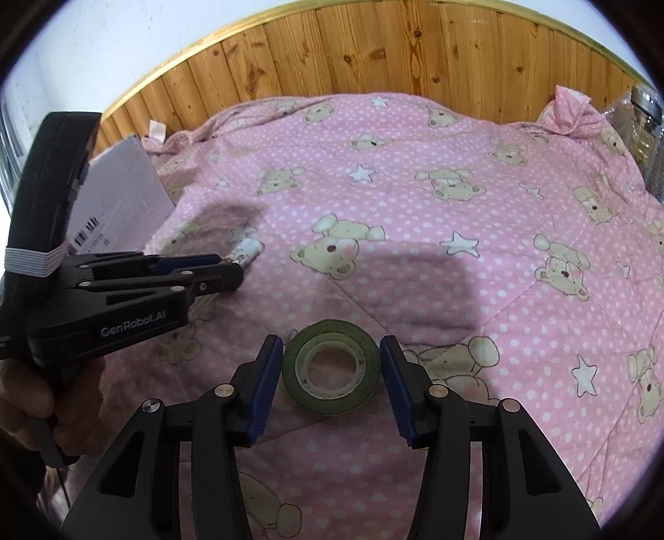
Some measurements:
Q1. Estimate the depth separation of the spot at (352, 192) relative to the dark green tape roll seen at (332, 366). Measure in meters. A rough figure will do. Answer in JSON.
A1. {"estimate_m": 0.10}

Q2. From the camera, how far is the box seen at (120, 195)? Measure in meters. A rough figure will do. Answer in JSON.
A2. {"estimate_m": 0.21}

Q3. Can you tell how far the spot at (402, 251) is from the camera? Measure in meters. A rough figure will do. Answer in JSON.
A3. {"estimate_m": 0.17}

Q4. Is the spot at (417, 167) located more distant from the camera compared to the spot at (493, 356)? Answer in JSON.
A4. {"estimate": true}

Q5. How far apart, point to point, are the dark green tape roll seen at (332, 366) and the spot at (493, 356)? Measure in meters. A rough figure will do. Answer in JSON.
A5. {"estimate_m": 0.09}

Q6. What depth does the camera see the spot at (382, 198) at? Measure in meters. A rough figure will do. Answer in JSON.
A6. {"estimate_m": 0.21}

